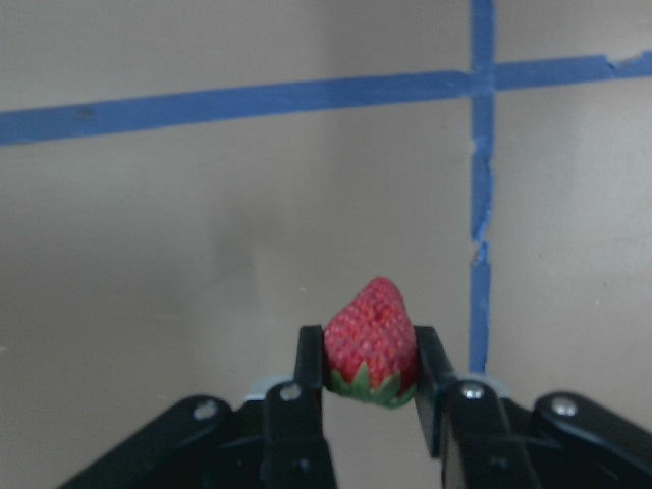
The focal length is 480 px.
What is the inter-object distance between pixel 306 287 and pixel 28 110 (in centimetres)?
11.0

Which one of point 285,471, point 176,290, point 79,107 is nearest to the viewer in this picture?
point 285,471

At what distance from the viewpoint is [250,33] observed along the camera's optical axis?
153 millimetres

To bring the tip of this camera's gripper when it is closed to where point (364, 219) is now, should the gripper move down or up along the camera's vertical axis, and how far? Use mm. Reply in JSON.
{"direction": "up", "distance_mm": 48}

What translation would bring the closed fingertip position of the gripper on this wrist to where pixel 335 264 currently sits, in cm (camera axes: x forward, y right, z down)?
(2.8, -1.1, -3.0)

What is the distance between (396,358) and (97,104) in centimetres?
12.0

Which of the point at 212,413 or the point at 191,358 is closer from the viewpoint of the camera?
the point at 212,413

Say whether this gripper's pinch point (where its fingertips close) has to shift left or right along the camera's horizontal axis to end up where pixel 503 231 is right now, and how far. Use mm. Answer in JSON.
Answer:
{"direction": "right", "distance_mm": 60}

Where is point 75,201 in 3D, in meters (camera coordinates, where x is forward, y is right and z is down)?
(0.157, -0.085, -0.014)

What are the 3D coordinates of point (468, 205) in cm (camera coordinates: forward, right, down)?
(19.2, 5.4, -1.5)

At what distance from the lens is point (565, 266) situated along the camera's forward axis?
21.4 cm

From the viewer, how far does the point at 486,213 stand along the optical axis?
196 mm

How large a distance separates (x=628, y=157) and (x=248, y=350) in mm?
179

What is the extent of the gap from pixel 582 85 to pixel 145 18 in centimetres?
16.1

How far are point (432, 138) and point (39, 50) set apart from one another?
0.433 ft

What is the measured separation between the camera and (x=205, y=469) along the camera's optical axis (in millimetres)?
100

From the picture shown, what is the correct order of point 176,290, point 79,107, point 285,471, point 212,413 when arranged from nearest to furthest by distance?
point 285,471 < point 212,413 < point 79,107 < point 176,290

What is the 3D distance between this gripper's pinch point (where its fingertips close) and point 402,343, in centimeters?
2.8

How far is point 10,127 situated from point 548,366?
240mm

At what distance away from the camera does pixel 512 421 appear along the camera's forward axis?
0.343 feet

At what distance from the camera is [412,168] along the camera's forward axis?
18.2 cm

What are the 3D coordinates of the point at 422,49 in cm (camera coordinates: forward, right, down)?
(16.8, 3.1, -6.8)

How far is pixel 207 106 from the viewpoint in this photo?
157 mm

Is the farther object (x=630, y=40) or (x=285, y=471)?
(x=630, y=40)

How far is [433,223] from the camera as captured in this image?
7.53 inches

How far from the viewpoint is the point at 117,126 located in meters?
0.153
